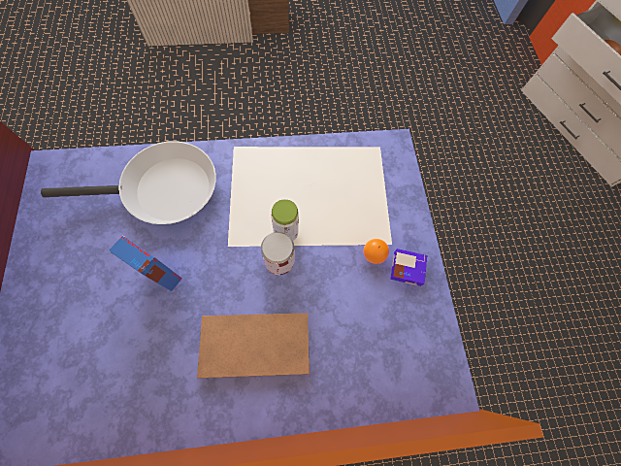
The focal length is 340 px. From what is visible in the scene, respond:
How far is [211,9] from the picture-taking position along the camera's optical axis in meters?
2.05

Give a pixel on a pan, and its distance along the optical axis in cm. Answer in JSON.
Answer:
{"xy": [158, 183], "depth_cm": 90.2}

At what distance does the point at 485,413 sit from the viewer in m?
0.71

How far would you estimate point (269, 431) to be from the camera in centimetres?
71.3

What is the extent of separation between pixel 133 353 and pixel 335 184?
2.086ft

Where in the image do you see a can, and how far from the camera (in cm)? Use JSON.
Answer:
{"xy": [277, 252], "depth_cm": 73.9}

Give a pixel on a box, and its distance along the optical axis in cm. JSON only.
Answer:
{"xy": [253, 345], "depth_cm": 75.0}

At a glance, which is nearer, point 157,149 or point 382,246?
point 382,246

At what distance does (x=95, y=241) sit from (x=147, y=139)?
1335 millimetres

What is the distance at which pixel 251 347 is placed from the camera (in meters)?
0.75

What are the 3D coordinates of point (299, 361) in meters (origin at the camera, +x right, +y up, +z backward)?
(-0.024, -0.281, -0.742)

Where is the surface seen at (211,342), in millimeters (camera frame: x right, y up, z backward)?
(-219, -241, -748)

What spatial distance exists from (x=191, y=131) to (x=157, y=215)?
1.31 meters

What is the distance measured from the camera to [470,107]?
2.17m

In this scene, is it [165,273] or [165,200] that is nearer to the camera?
[165,273]

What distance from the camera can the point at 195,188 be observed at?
902mm

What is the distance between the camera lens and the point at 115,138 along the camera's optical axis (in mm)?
1971

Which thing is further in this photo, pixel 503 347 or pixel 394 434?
pixel 503 347

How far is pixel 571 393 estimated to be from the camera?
1588 millimetres

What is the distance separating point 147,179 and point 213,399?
22.76 inches
